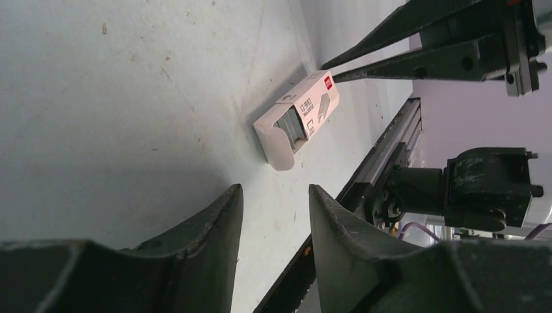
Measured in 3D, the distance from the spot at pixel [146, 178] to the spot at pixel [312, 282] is 16.4 cm.
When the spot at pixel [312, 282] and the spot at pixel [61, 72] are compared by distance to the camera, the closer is the spot at pixel [61, 72].
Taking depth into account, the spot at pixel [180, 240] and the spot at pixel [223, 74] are 9.5 cm apart.
